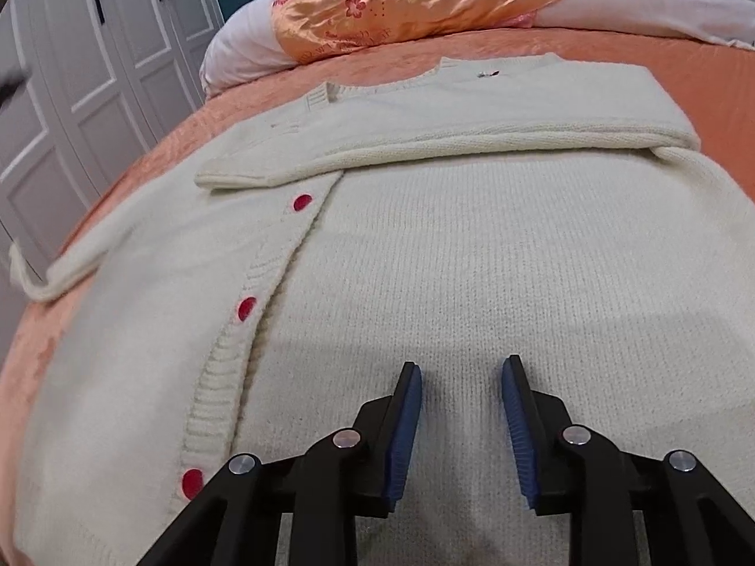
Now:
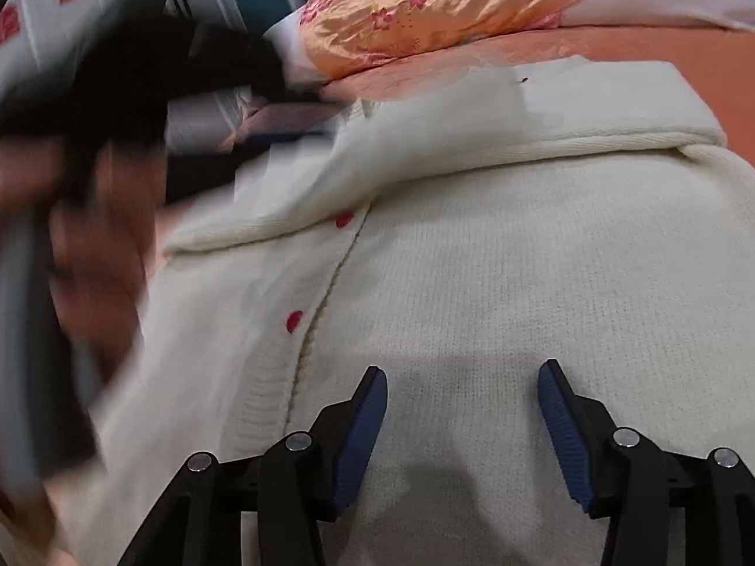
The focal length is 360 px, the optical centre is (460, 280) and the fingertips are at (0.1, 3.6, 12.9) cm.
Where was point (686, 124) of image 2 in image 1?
[660, 126]
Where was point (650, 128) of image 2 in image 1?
[624, 128]
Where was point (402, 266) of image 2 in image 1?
[362, 254]
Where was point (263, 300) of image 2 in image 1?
[214, 285]
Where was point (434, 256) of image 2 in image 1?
[396, 245]
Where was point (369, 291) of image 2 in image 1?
[326, 279]
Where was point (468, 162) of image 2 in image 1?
[435, 149]
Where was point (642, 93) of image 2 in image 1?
[615, 94]
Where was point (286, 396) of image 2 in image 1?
[237, 390]
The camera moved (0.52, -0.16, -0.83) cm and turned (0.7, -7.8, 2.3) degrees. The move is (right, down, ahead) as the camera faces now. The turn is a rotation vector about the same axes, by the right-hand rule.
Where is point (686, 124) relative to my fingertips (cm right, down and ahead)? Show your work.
Same point in image 1: (660, 126)
Lens distortion: too large to triangulate
Depth by eye ≈ 18.0 cm
Right of the camera ≈ 14.4 cm
Down from the camera ≈ -9.9 cm
Offset = (right, down, depth) - fingertips = (14.4, -9.9, 18.0) - (0.1, 3.6, 12.9) = (14.3, -13.5, 5.1) cm
Between the fingers? no
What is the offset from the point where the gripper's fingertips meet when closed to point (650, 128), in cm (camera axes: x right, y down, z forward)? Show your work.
Same point in image 1: (624, 128)
Lens distortion: too large to triangulate
Depth by eye ≈ 18.7 cm
Right of the camera ≈ 11.9 cm
Down from the camera ≈ -9.5 cm
Offset = (right, down, depth) - fingertips = (11.9, -9.5, 18.7) - (0.1, 3.6, 12.9) = (11.8, -13.1, 5.8) cm
Between the fingers? no
